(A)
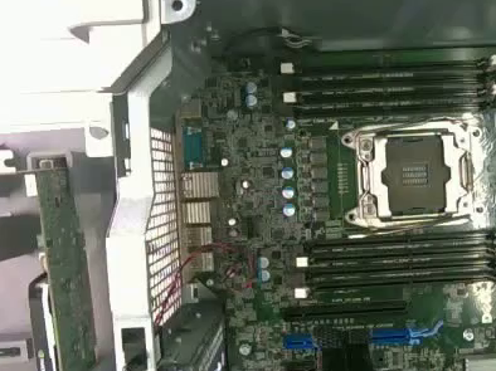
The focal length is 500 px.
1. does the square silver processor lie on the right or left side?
right
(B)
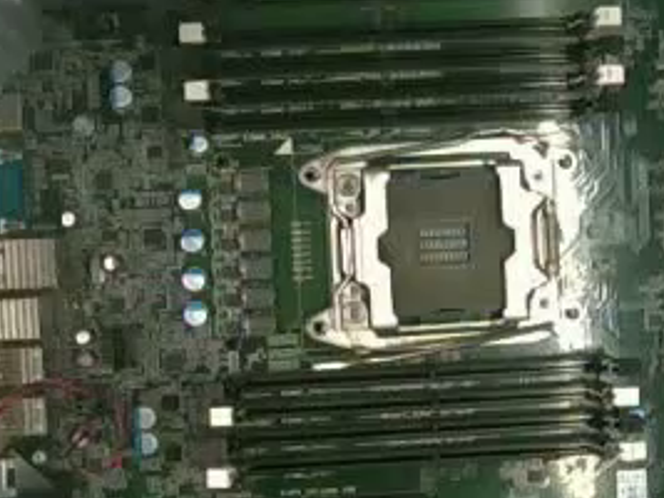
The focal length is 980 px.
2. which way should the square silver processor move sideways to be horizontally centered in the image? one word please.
left
